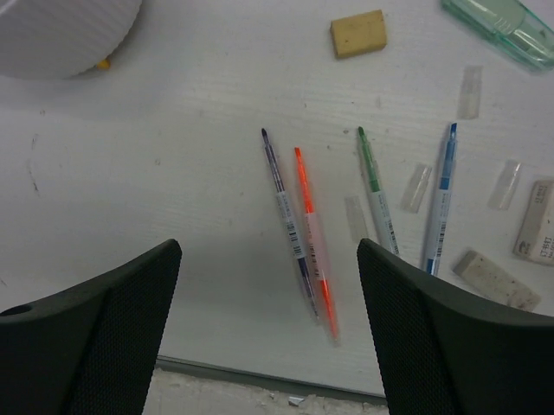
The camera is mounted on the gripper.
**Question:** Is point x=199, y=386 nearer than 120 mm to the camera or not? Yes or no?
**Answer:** no

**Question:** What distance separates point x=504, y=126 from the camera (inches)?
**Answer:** Point x=504, y=126 lies at roughly 8.9 in from the camera.

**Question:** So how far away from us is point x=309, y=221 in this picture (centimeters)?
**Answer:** The range from the camera to point x=309, y=221 is 23.8 cm.

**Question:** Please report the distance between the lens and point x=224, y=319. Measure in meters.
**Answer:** Measured from the camera, point x=224, y=319 is 0.251 m away.

